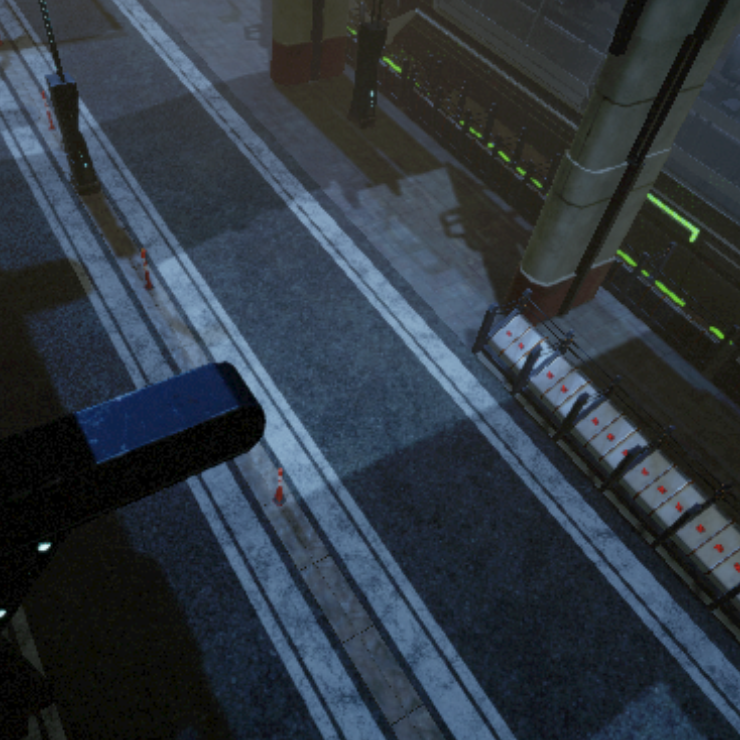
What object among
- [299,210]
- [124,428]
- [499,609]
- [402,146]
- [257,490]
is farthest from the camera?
[402,146]

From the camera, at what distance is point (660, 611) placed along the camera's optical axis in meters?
9.96

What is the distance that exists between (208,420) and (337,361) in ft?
23.8

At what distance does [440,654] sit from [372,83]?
1405 centimetres

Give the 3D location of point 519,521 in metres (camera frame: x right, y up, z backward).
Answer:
(2.46, -2.53, -10.68)

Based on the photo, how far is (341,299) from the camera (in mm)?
13604

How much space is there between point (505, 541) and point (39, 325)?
9366 mm

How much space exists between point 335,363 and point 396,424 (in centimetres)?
175

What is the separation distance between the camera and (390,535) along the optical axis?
10.2m

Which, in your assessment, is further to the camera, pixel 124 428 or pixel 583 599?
pixel 583 599

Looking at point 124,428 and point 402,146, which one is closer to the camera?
point 124,428

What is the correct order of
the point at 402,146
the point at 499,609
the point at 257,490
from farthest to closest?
the point at 402,146 > the point at 257,490 > the point at 499,609

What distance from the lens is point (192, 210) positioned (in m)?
14.9

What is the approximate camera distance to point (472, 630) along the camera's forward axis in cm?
937

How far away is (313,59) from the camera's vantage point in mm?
18706

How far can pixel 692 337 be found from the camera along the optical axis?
13.5 metres

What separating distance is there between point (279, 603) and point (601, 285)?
33.4ft

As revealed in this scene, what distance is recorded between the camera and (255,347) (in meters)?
12.4

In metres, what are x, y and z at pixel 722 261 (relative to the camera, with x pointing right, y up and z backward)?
(7.32, 2.23, -13.92)

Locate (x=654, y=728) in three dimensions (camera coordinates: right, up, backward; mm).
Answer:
(3935, -4998, -8805)

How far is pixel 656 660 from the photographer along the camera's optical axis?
9441 millimetres

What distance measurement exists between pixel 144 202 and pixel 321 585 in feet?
32.5

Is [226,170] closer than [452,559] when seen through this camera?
No
